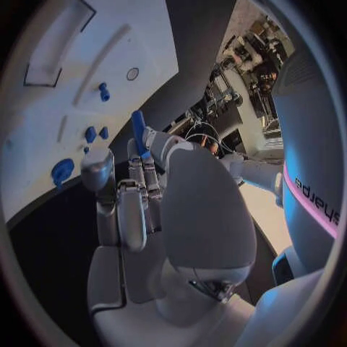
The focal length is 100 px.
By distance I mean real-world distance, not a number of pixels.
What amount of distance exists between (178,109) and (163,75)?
283 mm

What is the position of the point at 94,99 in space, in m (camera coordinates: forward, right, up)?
(0.103, -0.113, 0.088)

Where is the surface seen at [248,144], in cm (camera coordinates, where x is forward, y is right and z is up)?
(240.0, 240.5, 72.1)

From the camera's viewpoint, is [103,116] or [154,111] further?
[154,111]

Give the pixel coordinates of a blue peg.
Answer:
[137,129]

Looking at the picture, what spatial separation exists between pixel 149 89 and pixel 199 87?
0.285m

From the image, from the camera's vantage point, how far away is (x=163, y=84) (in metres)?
0.203

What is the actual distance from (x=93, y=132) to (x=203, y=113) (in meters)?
0.829

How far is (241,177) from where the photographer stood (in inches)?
15.78

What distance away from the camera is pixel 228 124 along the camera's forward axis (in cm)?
124.0

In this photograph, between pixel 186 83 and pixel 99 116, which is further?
pixel 186 83

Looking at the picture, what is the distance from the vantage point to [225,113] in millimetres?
1227

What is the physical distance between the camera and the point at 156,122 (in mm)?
406

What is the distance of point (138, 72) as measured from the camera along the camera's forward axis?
122mm

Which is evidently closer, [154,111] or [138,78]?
[138,78]

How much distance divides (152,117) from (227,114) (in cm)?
137.9

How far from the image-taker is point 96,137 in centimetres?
17.8

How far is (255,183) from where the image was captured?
0.328 m
